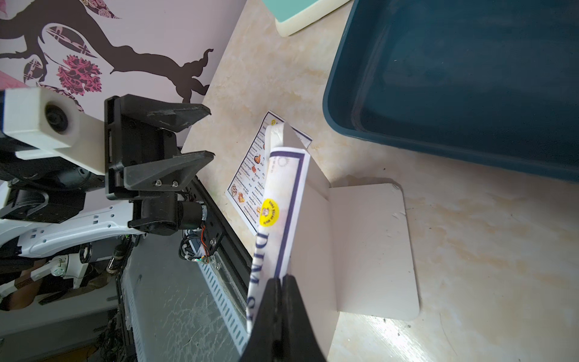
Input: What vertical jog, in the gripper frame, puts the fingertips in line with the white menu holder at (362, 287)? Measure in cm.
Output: down: 16.0 centimeters
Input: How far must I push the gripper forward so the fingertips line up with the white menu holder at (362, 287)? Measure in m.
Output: about 0.118 meters
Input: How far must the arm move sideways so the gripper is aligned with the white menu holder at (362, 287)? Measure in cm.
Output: right: 10.6 centimeters
